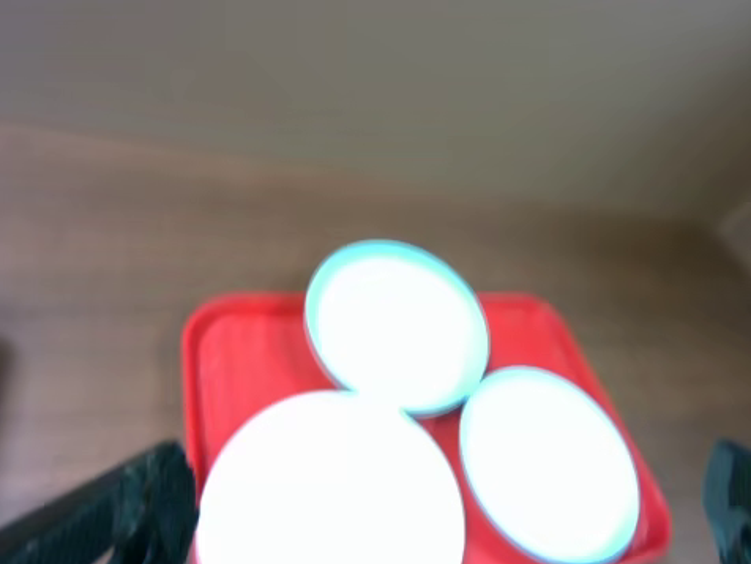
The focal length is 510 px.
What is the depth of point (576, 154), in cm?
77.2
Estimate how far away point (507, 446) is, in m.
0.471
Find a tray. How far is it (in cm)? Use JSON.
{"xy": [250, 365], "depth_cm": 42.5}
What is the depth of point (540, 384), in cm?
51.9
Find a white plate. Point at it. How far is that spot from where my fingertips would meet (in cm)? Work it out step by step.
Where the fingertips would meet: at (443, 468), depth: about 9.5 cm
White plate: at (330, 492), depth: about 38.4 cm
Ahead = object depth - fingertip depth = 38.4 - 9.5 = 28.9 cm
Right of the fingertips: about -8.8 cm
Down from the fingertips: about 12.1 cm
Total distance = sqrt(ahead^2 + right^2 + down^2) = sqrt(28.9^2 + (-8.8)^2 + 12.1^2) = 32.5 cm
